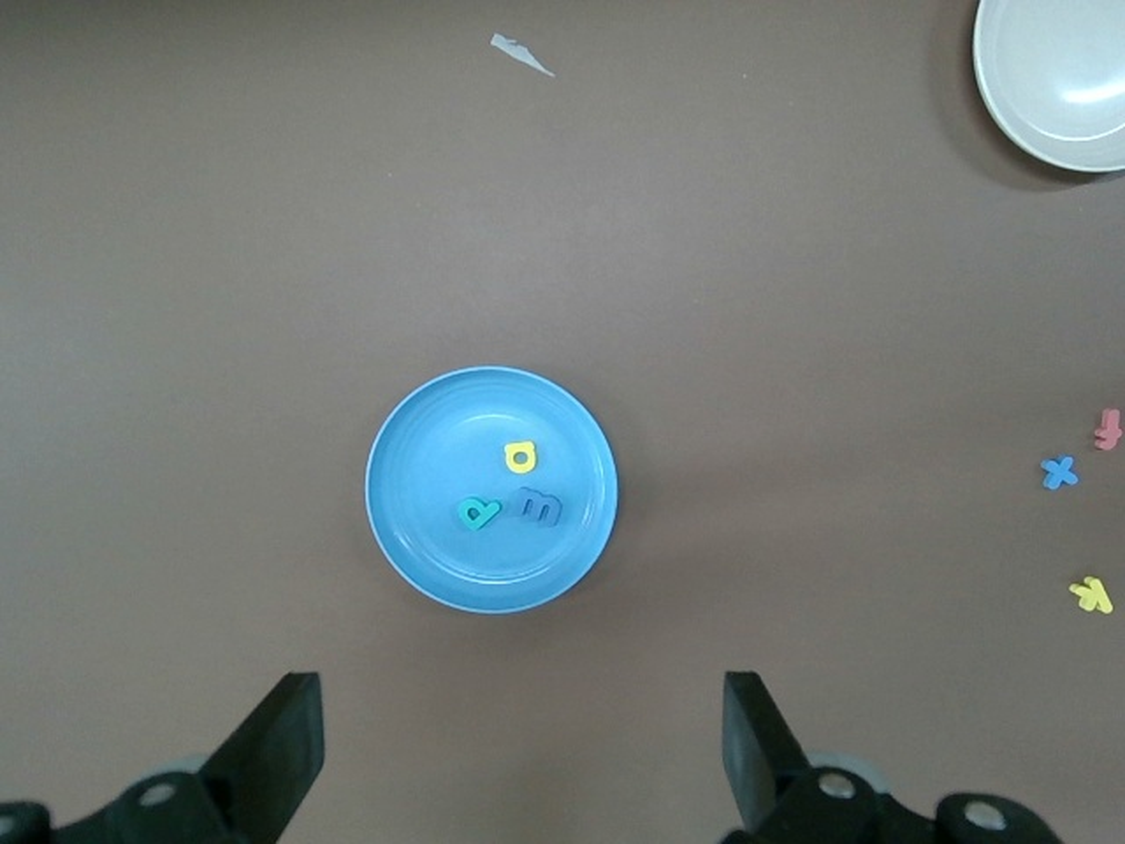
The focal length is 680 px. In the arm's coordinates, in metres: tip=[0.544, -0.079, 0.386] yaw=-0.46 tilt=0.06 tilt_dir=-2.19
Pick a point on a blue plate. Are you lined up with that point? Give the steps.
Blue plate: at (489, 466)
Spot straight below the gripper: (559, 438)
Error right in the image ≈ -0.057 m
Error up in the image ≈ -0.023 m
Image right, in the arm's axes = (cos(yaw), sin(yaw)) = (cos(-0.46), sin(-0.46)) = (0.896, -0.444)
Image up, in the arm's axes = (-sin(yaw), cos(yaw)) = (0.444, 0.896)
Move = error right × image right + error up × image up = -0.057 × (0.896, -0.444) + (-0.023) × (0.444, 0.896) = (-0.061, 0.005) m
Target = tip + move = (0.544, -0.079) + (-0.061, 0.005) = (0.483, -0.074) m
Length of the move = √((-0.061)² + 0.005²) = 0.061 m
Lined up (within 0.02 m)? 0.061 ≥ 0.02, so no
